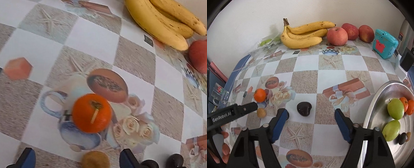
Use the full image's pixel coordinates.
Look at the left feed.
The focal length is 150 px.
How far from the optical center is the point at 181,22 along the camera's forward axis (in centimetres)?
29.7

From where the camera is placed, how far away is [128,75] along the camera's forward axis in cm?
20.0

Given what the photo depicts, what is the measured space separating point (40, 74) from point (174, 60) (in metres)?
0.23

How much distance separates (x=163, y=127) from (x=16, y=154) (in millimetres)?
178

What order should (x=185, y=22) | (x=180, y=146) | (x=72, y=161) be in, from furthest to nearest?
(x=185, y=22) → (x=180, y=146) → (x=72, y=161)

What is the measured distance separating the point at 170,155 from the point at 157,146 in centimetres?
2.7

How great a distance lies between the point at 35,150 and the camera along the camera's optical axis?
11.9 centimetres

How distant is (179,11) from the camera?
274 millimetres

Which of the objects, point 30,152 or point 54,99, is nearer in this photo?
point 30,152

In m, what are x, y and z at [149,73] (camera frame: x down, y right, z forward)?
(-0.016, 0.066, 0.217)

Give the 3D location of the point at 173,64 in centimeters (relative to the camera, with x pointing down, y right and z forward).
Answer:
(-3.8, 12.9, 25.9)

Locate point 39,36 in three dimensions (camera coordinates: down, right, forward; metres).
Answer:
(-0.062, -0.076, 0.173)

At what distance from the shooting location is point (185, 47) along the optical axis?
274 mm

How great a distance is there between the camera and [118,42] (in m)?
0.22

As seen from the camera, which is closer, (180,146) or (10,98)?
(10,98)

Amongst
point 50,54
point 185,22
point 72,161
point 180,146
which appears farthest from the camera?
point 185,22

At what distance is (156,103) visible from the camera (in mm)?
200

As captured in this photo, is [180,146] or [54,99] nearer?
[54,99]

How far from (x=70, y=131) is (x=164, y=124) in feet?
0.41

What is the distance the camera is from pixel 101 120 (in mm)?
128

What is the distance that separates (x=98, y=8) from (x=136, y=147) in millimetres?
226

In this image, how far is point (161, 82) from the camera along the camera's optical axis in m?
0.22

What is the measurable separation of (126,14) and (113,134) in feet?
0.74
